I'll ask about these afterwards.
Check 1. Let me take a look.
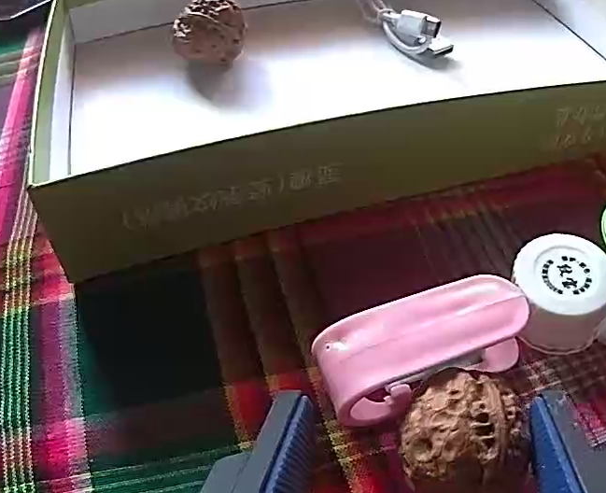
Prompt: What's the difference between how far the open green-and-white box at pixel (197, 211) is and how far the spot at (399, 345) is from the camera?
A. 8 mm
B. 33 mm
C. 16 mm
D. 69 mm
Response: B

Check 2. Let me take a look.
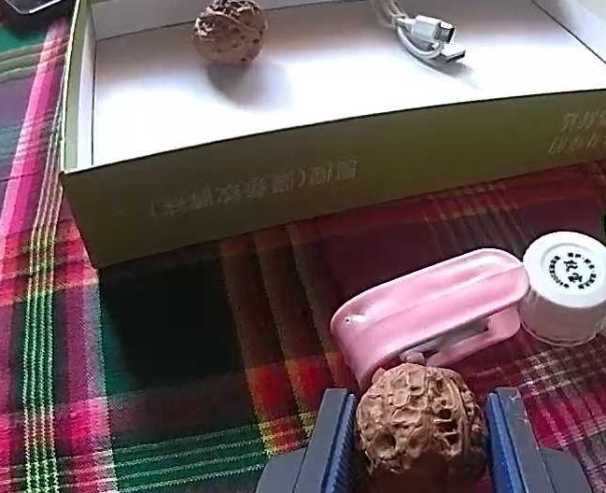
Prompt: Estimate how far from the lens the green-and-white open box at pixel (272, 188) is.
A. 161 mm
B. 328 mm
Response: A

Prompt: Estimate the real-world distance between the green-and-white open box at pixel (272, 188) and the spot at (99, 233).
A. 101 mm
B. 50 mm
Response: B

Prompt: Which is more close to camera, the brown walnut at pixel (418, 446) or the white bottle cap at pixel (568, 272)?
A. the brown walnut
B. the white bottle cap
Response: A

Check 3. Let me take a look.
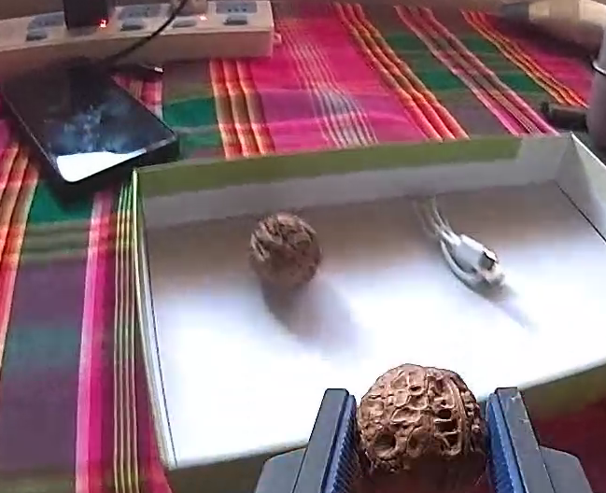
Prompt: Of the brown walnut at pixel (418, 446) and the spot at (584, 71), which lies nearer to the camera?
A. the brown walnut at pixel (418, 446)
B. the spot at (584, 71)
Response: A

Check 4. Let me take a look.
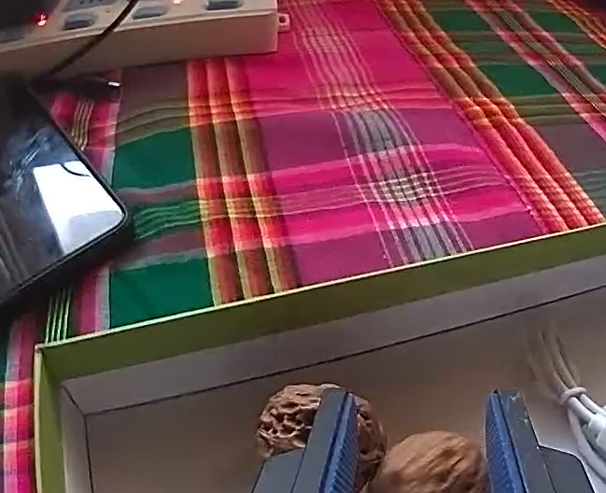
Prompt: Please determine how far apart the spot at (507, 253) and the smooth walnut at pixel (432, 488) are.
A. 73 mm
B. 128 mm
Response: A

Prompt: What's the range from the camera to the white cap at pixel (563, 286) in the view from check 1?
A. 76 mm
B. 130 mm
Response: B

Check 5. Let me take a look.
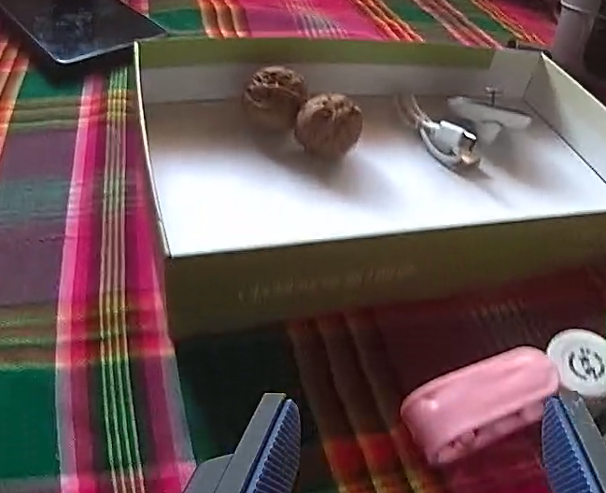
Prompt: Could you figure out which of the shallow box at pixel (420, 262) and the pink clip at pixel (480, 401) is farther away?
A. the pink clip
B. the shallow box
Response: B

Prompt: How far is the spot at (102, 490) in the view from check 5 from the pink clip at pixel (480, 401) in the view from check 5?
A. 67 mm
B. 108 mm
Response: B

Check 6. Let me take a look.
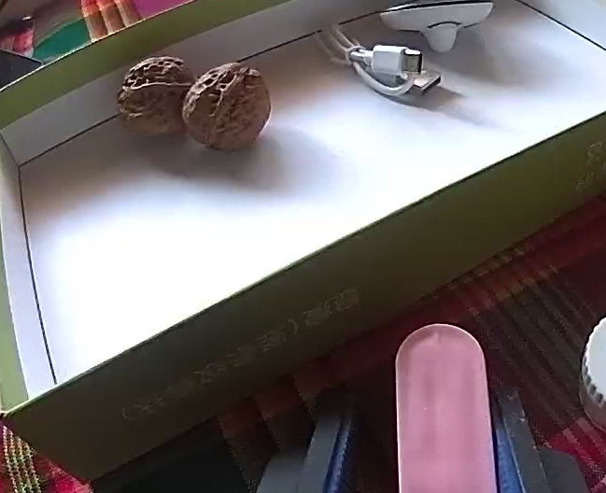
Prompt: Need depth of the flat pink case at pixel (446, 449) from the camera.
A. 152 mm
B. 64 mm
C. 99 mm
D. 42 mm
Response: C

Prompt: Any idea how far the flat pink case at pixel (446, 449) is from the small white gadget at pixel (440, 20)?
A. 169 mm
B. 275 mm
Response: A

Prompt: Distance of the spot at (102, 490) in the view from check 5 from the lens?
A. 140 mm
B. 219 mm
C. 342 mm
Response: A

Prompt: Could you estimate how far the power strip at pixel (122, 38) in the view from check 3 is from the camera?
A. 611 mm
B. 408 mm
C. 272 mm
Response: B

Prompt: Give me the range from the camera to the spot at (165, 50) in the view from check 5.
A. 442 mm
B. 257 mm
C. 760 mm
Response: B

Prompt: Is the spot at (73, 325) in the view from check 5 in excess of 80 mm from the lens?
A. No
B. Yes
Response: B

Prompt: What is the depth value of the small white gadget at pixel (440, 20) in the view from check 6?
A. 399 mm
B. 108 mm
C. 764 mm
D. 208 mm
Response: D

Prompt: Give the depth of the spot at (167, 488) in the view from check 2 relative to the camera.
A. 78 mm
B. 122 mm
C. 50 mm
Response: B

